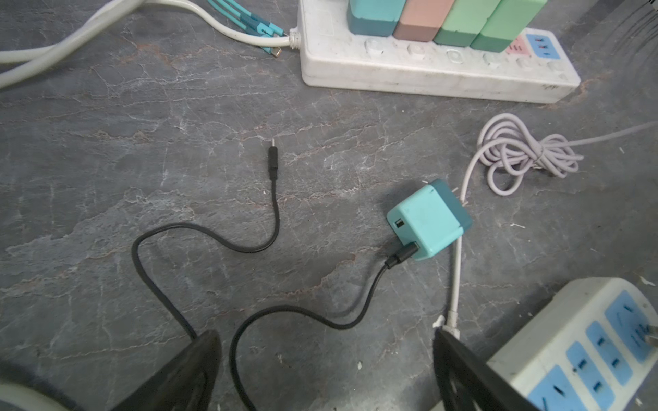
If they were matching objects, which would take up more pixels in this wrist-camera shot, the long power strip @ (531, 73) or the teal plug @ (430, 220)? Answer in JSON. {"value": "the teal plug"}
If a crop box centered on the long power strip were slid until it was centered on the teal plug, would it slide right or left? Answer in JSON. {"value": "left"}
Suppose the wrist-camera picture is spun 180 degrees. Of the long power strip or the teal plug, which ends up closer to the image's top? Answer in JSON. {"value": "the teal plug"}
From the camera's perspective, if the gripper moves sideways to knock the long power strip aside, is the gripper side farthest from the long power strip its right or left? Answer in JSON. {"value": "left"}
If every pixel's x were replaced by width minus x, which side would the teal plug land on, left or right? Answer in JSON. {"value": "left"}
